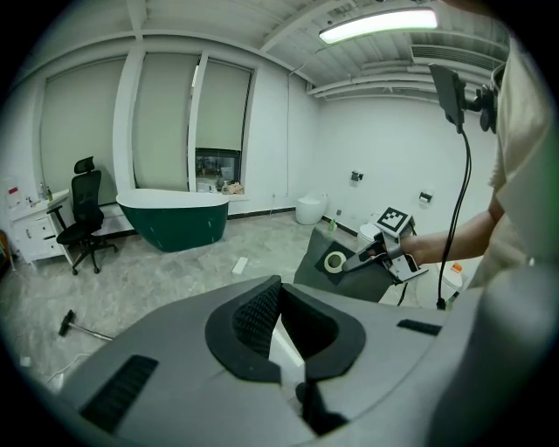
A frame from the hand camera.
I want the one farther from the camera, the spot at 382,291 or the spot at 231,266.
The spot at 231,266
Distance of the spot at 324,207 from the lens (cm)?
246 cm
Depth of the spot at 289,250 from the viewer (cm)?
166 cm
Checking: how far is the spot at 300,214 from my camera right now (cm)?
236 cm
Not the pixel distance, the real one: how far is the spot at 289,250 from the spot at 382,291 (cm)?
148 cm
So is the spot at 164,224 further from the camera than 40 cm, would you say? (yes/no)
Yes
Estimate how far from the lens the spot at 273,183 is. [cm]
244 cm
